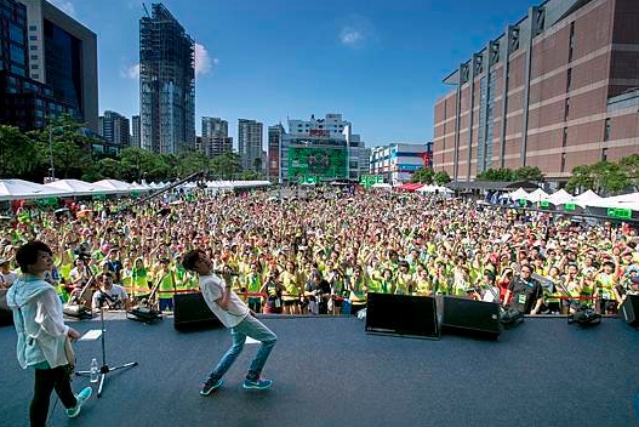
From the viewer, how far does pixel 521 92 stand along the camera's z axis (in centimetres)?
5435

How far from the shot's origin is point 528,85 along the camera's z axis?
2080 inches

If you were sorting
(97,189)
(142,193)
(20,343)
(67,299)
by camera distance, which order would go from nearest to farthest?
(20,343) < (67,299) < (97,189) < (142,193)

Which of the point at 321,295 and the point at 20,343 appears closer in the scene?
the point at 20,343

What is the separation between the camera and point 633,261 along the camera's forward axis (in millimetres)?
10452

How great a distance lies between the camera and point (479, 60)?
69.5 meters

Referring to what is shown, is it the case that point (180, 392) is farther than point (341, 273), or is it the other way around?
point (341, 273)

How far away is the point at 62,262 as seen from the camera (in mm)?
10687

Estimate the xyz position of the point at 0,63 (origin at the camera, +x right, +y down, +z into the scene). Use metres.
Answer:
(-58.13, -27.26, 64.97)

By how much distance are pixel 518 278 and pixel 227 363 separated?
6487mm

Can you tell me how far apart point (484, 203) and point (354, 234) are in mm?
28025

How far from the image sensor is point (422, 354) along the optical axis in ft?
16.9

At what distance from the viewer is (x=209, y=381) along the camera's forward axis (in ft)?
13.1

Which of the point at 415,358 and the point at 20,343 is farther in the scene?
the point at 415,358

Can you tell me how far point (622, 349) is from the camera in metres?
5.39

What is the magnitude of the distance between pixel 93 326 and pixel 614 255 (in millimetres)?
13670

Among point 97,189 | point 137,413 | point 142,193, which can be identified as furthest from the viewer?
point 142,193

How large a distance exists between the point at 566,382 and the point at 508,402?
39.4 inches

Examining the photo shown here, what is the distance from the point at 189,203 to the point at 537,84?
48786mm

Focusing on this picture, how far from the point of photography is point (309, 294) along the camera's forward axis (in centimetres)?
809

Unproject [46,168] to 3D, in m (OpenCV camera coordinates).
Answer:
(-24.75, -4.11, 32.39)

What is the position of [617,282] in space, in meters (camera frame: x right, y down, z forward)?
(6.83, 1.57, 8.52)

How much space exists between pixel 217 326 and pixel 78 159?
3781 centimetres
